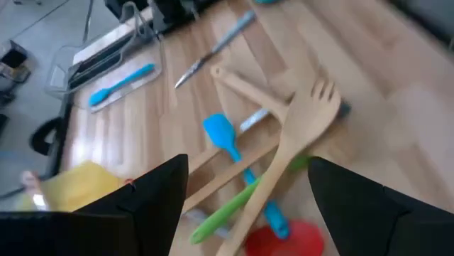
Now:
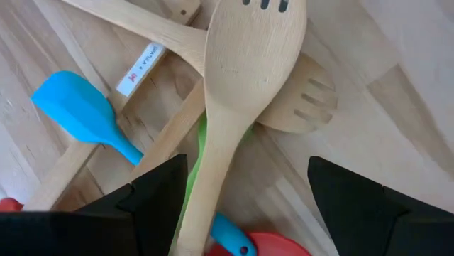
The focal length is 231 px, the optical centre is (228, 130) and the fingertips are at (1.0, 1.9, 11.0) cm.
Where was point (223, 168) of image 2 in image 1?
[279, 173]
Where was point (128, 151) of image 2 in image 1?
[235, 154]
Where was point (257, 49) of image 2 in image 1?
[312, 115]
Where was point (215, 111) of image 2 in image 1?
[284, 140]
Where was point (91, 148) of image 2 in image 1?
[218, 150]
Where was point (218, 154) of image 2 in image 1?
[279, 164]
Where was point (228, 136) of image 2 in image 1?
[287, 154]
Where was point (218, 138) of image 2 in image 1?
[282, 154]
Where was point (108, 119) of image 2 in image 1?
[231, 138]
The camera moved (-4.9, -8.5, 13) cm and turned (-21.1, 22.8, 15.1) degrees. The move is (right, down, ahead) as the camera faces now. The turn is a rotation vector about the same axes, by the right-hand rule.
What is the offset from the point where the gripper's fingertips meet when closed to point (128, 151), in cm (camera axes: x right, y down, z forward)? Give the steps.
Same point in image 1: (235, 154)
Lens distortion: small
Without the rotation = (235, 154) rotated by (21.1, -22.8, -15.1) degrees = (132, 76)
Parallax in y = 76 - 151 = -75 px
Pixels from centre = 76 - 130 = -54 px
Depth = (focal length * move down - pixels from centre * move ahead) / parallax = (231 * (-8.5) - (-54) * 13) / (-75) = (-1963.5 - (-702)) / (-75) = -1261.5 / (-75) = 16.8 cm
Right of the camera = (x - centre x) * depth / focal length = (128 - 228) * 16.8 / 231 = -7.3 cm
Down from the camera = (y - centre y) * depth / focal length = (151 - 130) * 16.8 / 231 = 1.5 cm
From the fingertips = (right, down, depth) - fingertips = (-7.3, 1.5, 16.8) - (1.0, 1.9, 11.0) = (-8.3, -0.4, 5.8) cm
If I closed now, would that point be between the fingertips? no
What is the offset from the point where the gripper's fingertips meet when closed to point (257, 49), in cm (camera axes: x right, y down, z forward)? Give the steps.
Same point in image 1: (312, 115)
Lens distortion: small
Without the rotation = (312, 115) rotated by (21.1, -22.8, -15.1) degrees = (201, 16)
Parallax in x = 201 - 257 = -56 px
Pixels from centre = 201 - 228 = -27 px
Depth = (focal length * move right - pixels from centre * move ahead) / parallax = (231 * (-4.9) - (-27) * 13) / (-56) = (-1131.9 - (-351)) / (-56) = -780.9 / (-56) = 13.9 cm
Right of the camera = (x - centre x) * depth / focal length = (257 - 228) * 13.9 / 231 = 1.7 cm
Down from the camera = (y - centre y) * depth / focal length = (49 - 130) * 13.9 / 231 = -4.9 cm
From the fingertips = (right, down, depth) - fingertips = (1.7, -4.9, 13.9) - (1.0, 1.9, 11.0) = (0.7, -6.8, 2.9) cm
If I closed now, would that point be between the fingertips? no
